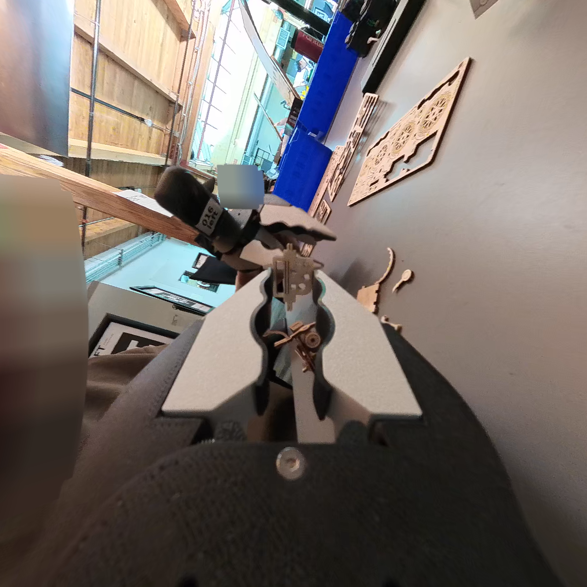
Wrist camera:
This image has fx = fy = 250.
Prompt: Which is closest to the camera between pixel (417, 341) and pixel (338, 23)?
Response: Pixel (417, 341).

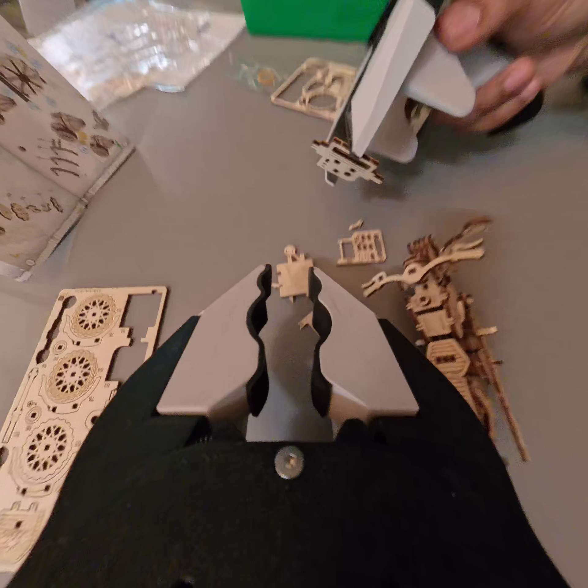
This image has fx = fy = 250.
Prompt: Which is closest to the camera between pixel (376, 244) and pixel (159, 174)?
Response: Pixel (376, 244).

